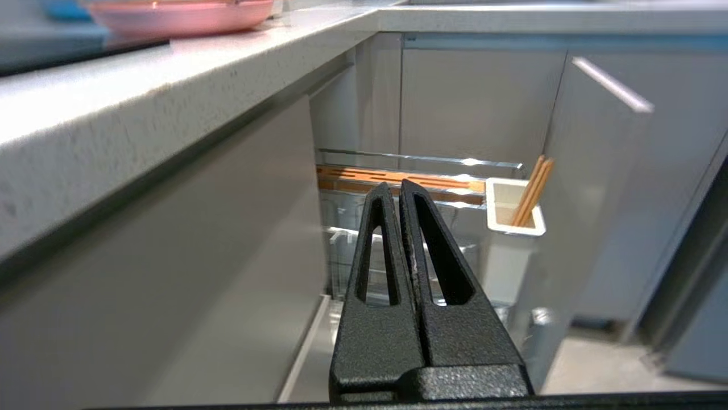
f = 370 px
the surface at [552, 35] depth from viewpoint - 26 inches
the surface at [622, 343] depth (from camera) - 37 inches
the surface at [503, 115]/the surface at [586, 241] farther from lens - the surface at [503, 115]
